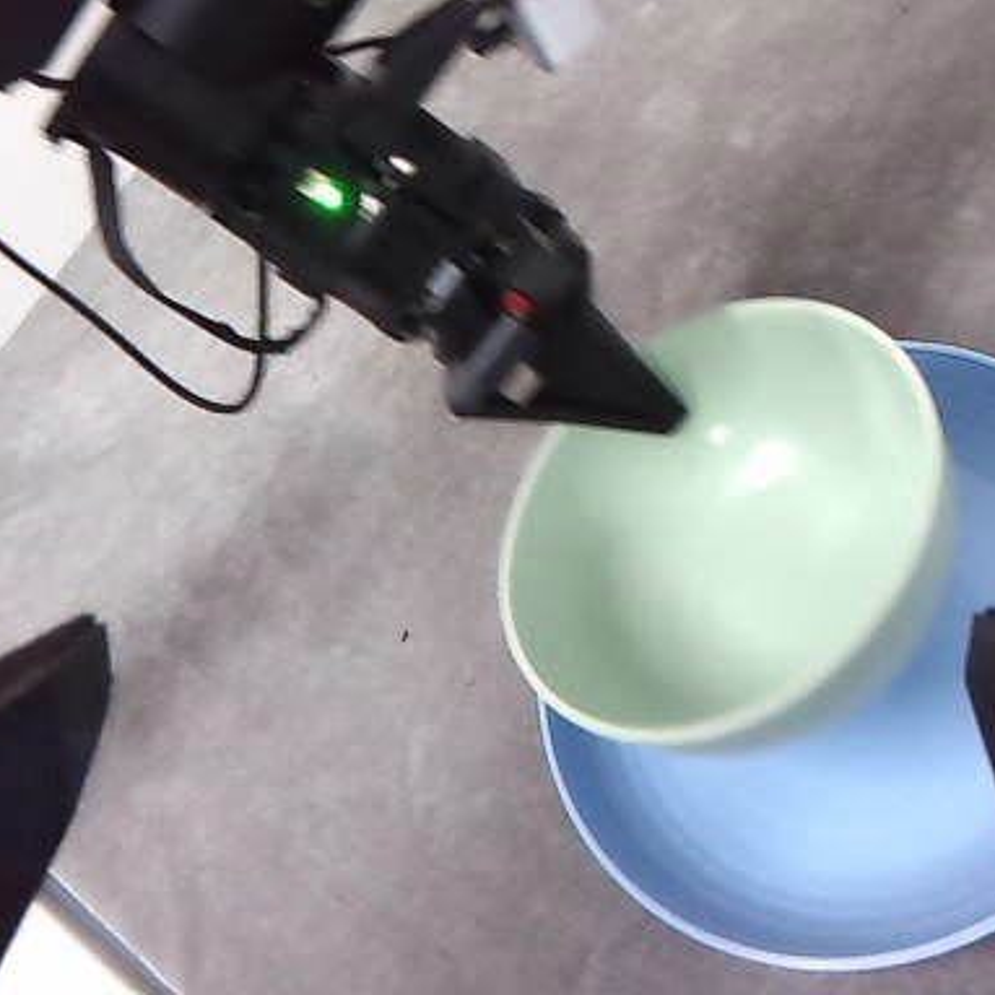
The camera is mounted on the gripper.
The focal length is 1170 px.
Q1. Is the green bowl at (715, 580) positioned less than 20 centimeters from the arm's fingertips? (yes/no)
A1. no

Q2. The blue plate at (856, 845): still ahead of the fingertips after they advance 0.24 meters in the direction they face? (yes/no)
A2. no

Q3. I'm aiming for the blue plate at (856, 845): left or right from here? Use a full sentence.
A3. To bring the tool in line with the blue plate at (856, 845), nudge it right.

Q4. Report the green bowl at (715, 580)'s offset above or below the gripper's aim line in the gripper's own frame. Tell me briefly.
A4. The gripper should go 12.7 centimeters down.

